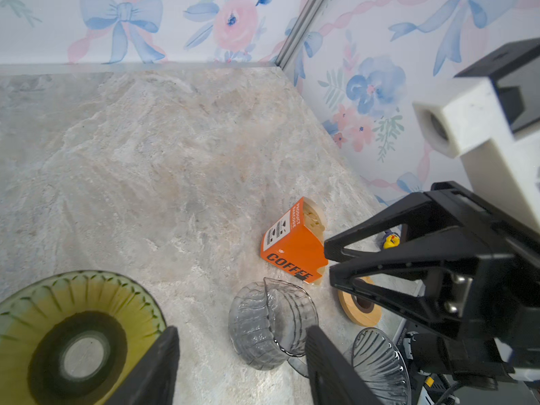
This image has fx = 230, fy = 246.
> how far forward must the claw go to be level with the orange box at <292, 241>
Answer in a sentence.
Depth-wise, along the approach, the orange box at <292, 241> lies in front of the fingers by 0.229 metres.
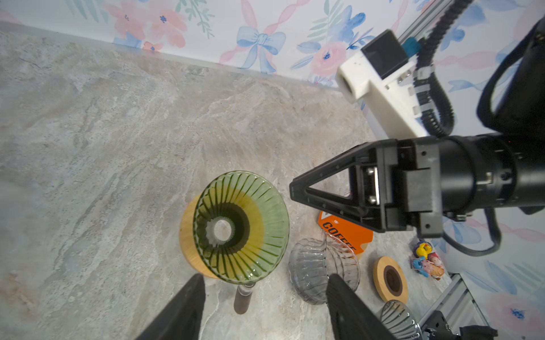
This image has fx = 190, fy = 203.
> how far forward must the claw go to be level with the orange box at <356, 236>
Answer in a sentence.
Depth-wise, along the approach, the orange box at <356, 236> lies in front of the fingers by 0.241 metres.
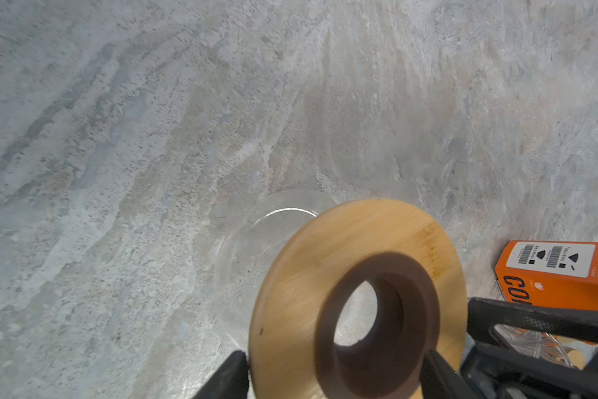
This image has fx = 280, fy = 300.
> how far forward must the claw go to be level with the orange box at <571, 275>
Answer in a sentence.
Depth-wise, along the approach, the orange box at <571, 275> lies in front of the fingers by 0.151 metres.
